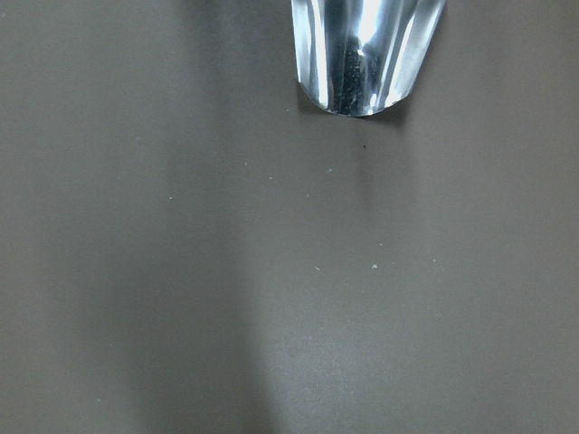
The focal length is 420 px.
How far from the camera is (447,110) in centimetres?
27.3

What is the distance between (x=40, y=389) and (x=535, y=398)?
0.34 meters

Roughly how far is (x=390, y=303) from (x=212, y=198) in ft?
0.45

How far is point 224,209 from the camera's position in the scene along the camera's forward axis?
278mm

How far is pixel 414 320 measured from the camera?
11.11 inches

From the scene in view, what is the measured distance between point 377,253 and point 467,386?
0.363 ft

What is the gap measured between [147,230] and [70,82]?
10.8 centimetres

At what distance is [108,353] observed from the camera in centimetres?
28.4

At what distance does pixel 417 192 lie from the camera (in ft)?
0.91

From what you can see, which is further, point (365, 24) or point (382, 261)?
point (382, 261)

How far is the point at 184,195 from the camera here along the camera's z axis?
10.91 inches

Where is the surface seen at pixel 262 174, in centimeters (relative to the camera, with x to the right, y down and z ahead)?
(-1.8, -2.7, 27.6)

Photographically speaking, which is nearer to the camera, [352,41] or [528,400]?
[352,41]

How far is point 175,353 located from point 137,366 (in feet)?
0.09

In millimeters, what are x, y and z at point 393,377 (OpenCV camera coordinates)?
(70, 110, 285)

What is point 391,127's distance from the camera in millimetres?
274

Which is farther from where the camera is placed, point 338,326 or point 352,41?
point 338,326

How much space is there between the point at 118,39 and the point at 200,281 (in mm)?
167

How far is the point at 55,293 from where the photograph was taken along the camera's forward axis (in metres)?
0.28

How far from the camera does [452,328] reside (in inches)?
11.13

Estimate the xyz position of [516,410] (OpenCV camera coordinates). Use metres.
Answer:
(0.155, 0.134, 0.286)
